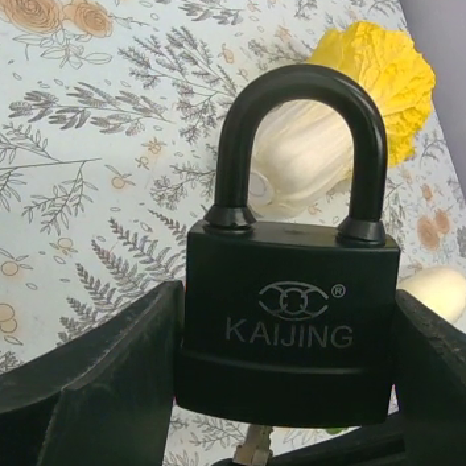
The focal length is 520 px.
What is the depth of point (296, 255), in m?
0.119
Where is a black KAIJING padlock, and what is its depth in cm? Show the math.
Pixel: (291, 302)
Opposite edges: (280, 424), (302, 65)
Span in the image = sqrt((302 - 280)**2 + (424 - 65)**2) = 360 px
Actual span ~ 8.5 cm
Depth = focal length * actual span / span in the image = 520 * 8.5 / 360 = 12.3 cm
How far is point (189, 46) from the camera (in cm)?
41.5
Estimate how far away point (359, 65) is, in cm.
41.5
